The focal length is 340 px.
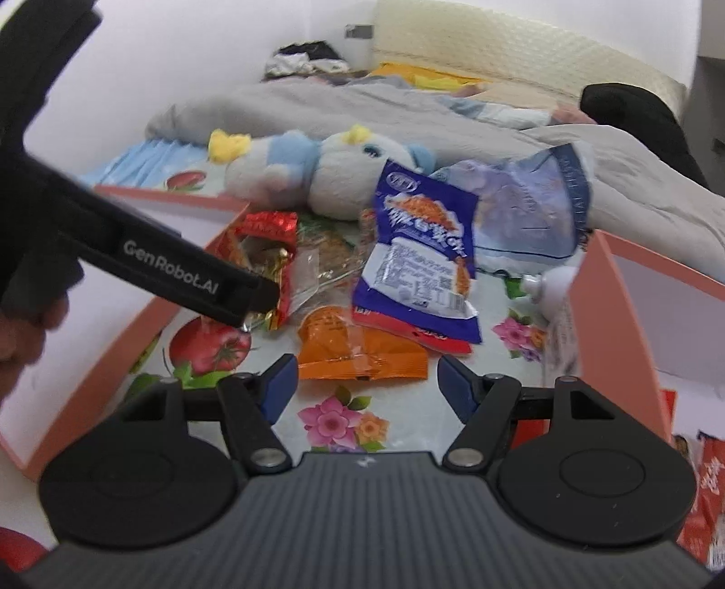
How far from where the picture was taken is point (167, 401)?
0.070 metres

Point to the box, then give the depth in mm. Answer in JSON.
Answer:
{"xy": [635, 317], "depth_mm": 130}

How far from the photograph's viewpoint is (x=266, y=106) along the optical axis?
0.533 metres

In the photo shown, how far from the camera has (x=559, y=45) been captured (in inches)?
47.40

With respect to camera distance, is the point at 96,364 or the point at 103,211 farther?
the point at 96,364

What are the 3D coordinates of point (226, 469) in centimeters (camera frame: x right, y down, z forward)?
(-2.6, 3.4, 5.0)

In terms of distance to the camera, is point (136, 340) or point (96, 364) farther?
point (136, 340)

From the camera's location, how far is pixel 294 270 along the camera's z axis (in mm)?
288

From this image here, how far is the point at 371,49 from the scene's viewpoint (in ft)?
5.385

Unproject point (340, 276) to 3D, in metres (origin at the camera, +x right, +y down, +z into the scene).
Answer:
(-0.023, -0.004, 0.285)

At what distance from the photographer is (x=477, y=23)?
1.307m

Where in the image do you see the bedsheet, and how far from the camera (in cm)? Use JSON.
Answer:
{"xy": [345, 422], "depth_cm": 20.7}

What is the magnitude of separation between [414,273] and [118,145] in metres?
1.202

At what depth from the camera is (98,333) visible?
8.88 inches

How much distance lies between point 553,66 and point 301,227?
1.724 metres

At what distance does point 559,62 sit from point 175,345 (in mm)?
1930

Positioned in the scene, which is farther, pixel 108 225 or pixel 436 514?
pixel 108 225

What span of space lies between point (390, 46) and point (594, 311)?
1893 mm

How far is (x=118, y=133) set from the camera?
861mm
